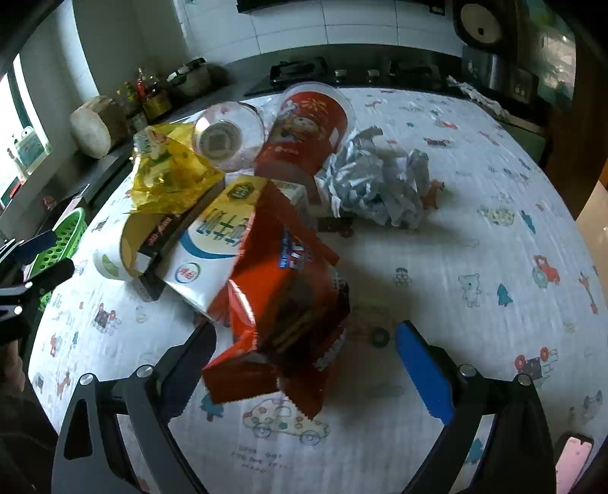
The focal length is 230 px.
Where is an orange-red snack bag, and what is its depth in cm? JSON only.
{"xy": [288, 302], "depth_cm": 9.5}
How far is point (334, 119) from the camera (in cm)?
19.8
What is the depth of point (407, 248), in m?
0.166
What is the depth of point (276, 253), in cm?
10.3
